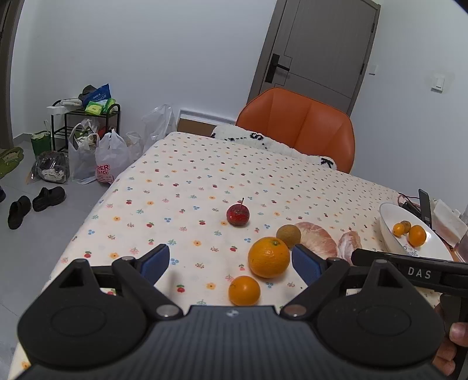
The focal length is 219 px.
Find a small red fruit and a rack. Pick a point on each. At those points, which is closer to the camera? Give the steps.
Small red fruit: at (237, 214), depth ≈ 24.4 cm
Rack: at (90, 112), depth ≈ 129.1 cm
Compare the depths: 24.4 < 129.1
Closer: small red fruit
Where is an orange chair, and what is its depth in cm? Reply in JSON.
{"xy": [298, 126], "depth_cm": 82.7}
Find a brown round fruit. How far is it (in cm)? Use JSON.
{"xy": [289, 235], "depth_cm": 23.1}
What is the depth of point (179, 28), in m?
1.230
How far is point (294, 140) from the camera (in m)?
0.845
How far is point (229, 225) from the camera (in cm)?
24.8
